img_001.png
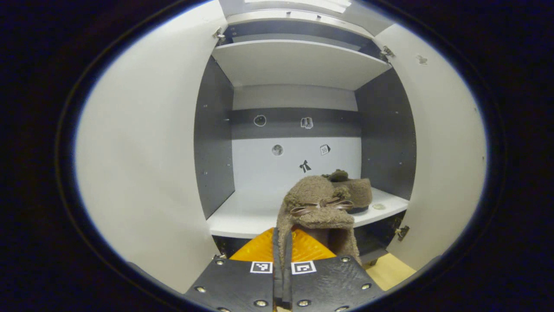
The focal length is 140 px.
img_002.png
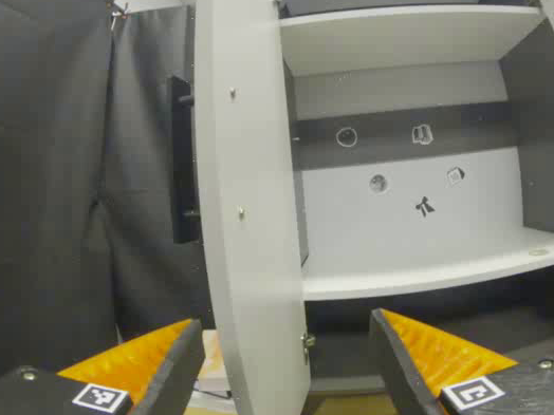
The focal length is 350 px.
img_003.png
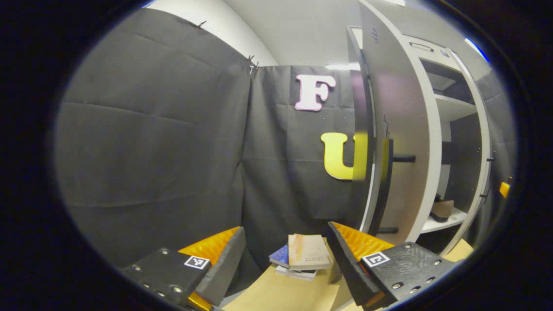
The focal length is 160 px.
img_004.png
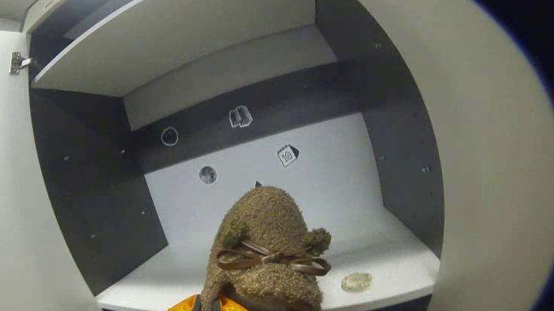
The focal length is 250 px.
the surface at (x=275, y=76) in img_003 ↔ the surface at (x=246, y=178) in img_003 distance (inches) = 34.5
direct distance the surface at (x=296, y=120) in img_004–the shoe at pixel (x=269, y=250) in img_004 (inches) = 14.5
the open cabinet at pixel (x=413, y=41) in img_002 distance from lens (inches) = 21.0
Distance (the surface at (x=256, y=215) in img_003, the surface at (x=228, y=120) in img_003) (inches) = 28.0
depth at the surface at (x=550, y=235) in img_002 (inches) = 19.7
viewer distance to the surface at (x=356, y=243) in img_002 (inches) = 28.8
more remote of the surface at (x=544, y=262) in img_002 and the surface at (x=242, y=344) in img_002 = surface at (x=544, y=262) in img_002
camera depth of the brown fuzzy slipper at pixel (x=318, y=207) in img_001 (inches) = 5.2
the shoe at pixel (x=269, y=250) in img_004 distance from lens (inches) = 5.3
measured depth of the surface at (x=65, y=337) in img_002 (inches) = 30.0
